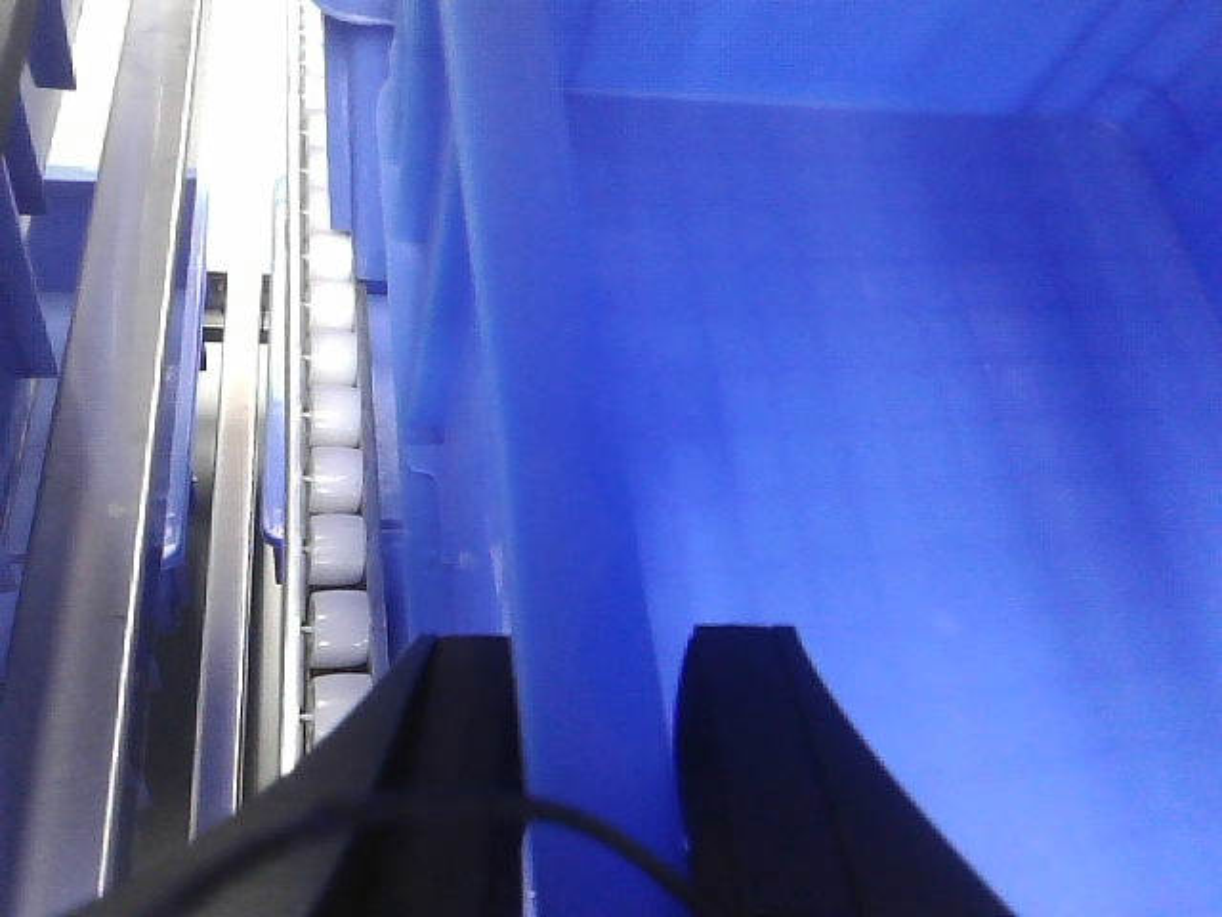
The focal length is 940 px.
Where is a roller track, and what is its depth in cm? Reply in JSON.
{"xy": [335, 537], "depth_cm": 40.7}
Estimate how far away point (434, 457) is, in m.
0.270
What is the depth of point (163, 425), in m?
0.395
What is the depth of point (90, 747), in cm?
31.6
